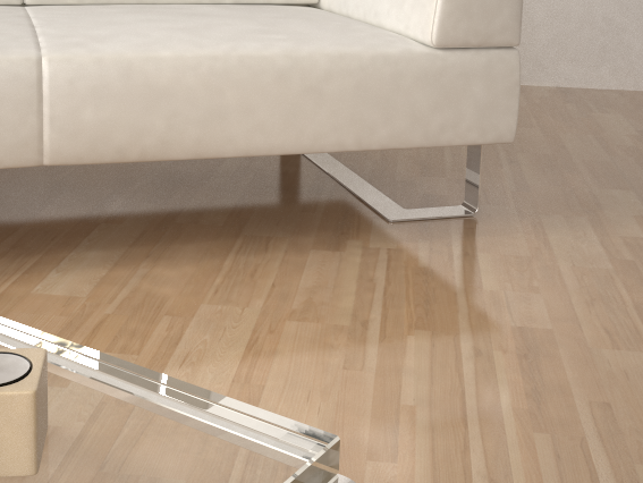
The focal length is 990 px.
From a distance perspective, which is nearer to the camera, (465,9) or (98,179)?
(465,9)

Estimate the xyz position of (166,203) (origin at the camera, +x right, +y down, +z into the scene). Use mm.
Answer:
(-327, -80, 2102)

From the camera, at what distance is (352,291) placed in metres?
1.69

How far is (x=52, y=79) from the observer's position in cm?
159

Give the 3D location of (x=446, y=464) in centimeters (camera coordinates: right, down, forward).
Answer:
(14, 25, 121)

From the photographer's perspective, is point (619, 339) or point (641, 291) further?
point (641, 291)

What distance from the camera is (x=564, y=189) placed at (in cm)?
231

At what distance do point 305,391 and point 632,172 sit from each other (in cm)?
142

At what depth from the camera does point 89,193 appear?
7.06 feet

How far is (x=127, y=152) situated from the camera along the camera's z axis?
1.67 metres

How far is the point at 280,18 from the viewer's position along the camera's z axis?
196 cm

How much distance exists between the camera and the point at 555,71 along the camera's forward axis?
141 inches

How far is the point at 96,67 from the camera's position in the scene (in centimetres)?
160

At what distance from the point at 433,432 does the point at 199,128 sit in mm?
684

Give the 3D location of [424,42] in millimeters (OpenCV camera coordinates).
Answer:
(193, -366, 1817)

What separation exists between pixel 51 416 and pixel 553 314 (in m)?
1.04

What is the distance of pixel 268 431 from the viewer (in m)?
0.76

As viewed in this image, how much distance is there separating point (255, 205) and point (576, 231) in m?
0.65

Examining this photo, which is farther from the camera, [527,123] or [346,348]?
[527,123]

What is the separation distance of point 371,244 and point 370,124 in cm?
24

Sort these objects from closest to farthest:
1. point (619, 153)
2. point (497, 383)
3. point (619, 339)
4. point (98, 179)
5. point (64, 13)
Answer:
point (497, 383), point (619, 339), point (64, 13), point (98, 179), point (619, 153)

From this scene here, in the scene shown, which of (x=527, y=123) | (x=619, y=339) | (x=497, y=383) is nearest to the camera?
(x=497, y=383)

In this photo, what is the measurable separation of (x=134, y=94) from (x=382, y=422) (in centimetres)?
69
